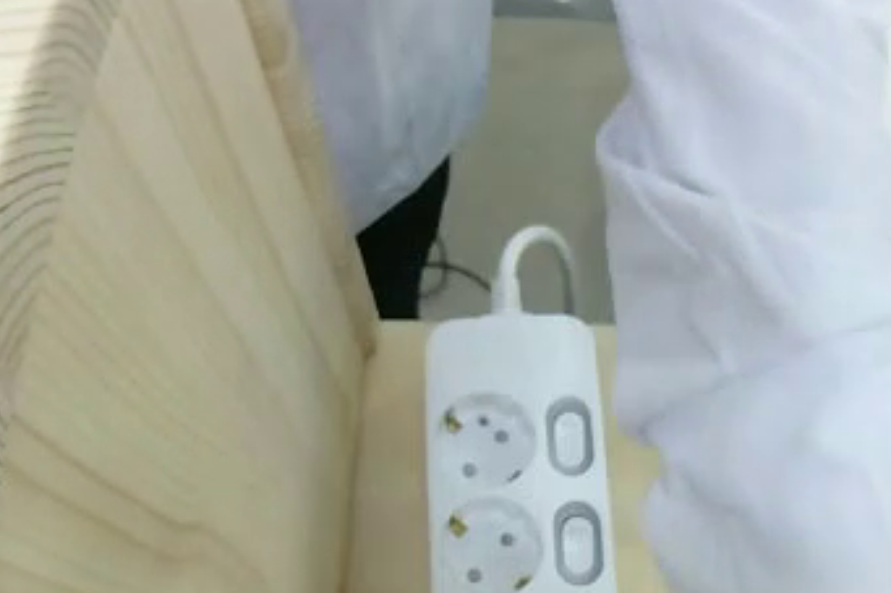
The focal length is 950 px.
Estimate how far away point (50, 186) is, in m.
0.121
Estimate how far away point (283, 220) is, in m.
0.257
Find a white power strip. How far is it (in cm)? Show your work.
Position in the image: (529, 547)
Endpoints: (427, 506), (610, 495)
Span in pixels = √((610 - 427)² + (506 - 495)²) = 183 px
Physical span ≈ 6.9 cm
Depth = focal length × physical span / span in pixels = 950 × 6.9 / 183 = 35.8 cm
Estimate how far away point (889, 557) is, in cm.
23.8
